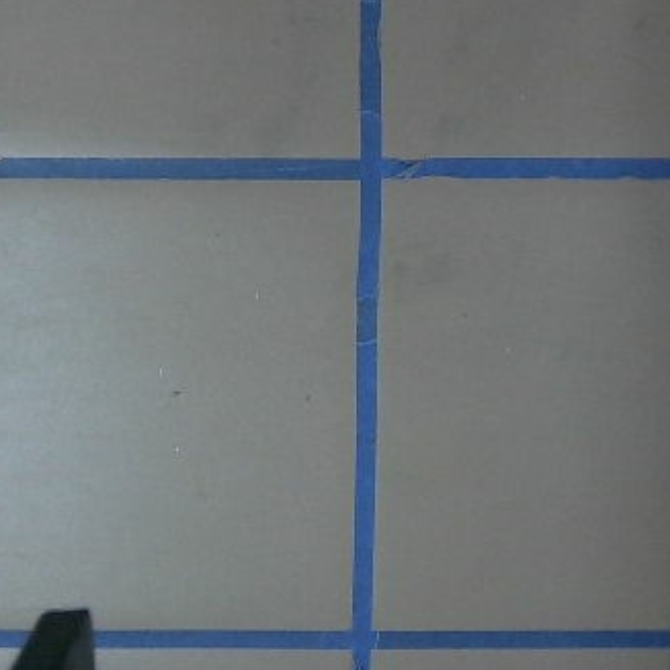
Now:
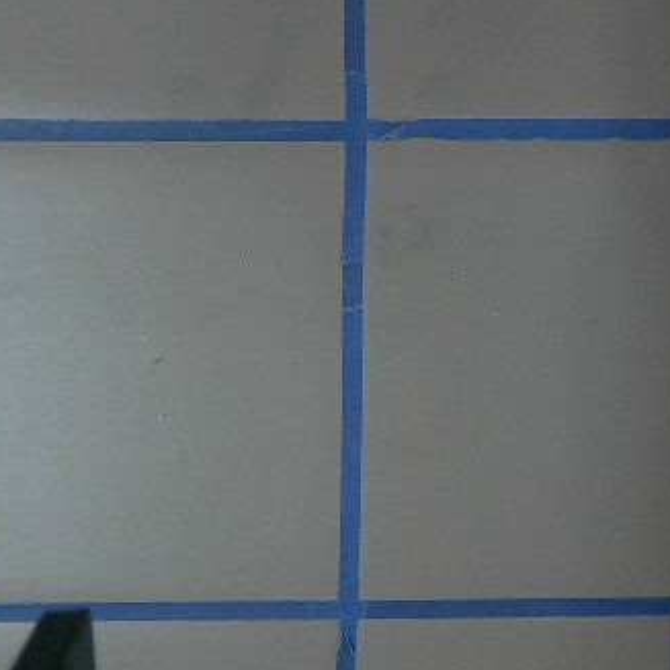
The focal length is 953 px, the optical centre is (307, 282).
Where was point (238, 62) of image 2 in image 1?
[256, 102]
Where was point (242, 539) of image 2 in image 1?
[258, 569]
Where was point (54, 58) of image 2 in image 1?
[76, 98]
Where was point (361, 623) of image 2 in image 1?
[374, 654]
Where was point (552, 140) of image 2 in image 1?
[565, 178]
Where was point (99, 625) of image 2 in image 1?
[113, 650]
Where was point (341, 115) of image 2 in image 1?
[356, 154]
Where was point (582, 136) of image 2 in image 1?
[596, 175]
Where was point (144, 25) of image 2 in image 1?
[164, 66]
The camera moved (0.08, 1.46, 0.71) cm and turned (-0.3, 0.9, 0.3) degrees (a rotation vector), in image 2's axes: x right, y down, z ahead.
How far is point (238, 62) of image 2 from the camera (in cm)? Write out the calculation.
Same point in image 1: (256, 102)
Lens distortion: small
Without the rotation = (256, 102) rotated by (0.3, -0.9, -0.3) degrees = (240, 97)
Disparity in y = 97 - 62 = 35 px
Pixels from centre = 97 - 282 = -185 px
Depth = (focal length * move down - pixels from centre * move ahead) / disparity = (953 * 1.46 - (-185) * 0.71) / 35 = (1391.38 - (-131.35)) / 35 = 1522.73 / 35 = 43.5 cm
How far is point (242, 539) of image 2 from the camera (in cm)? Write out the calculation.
Same point in image 1: (258, 569)
Lens distortion: small
Without the rotation = (258, 569) rotated by (0.3, -0.9, -0.3) degrees = (245, 564)
Disparity in y = 564 - 539 = 25 px
Pixels from centre = 564 - 282 = 282 px
Depth = (focal length * move down - pixels from centre * move ahead) / disparity = (953 * 1.46 - 282 * 0.71) / 25 = (1391.38 - 200.22) / 25 = 1191.16 / 25 = 47.6 cm
